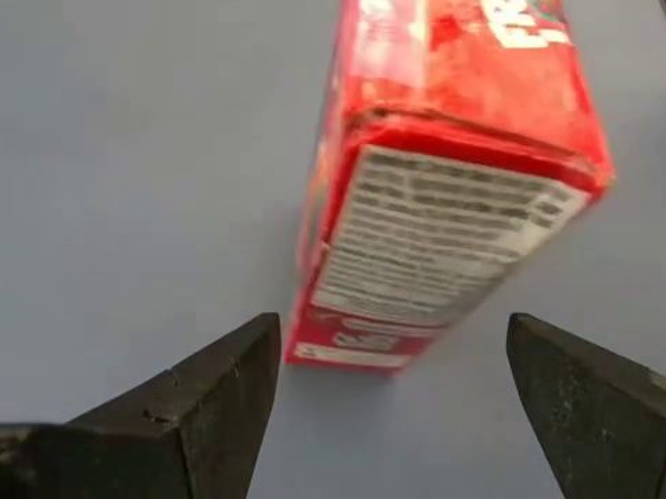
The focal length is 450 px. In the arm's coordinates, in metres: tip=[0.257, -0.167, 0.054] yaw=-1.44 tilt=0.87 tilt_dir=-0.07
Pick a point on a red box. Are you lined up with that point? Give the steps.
Red box: at (479, 53)
Where the gripper would land if lowered straight down: (396, 332)
Error right in the image: about -0.006 m, ignoring height (the point only appears right of the landing spot because of the viewpoint)
Error up in the image: about 0.021 m
Image right, in the arm's axes = (cos(yaw), sin(yaw)) = (cos(-1.44), sin(-1.44)) = (0.130, -0.991)
Image up, in the arm's axes = (-sin(yaw), cos(yaw)) = (0.991, 0.130)
Move = error right * image right + error up * image up = -0.006 * (0.130, -0.991) + 0.021 * (0.991, 0.130) = (0.020, 0.009) m
Target = tip + move = (0.257, -0.167) + (0.020, 0.009) = (0.277, -0.158) m
Distance to move = sqrt(0.020^2 + 0.009^2) = 0.022 m
Lined up (within 0.02 m)? 0.022 >= 0.02, so no
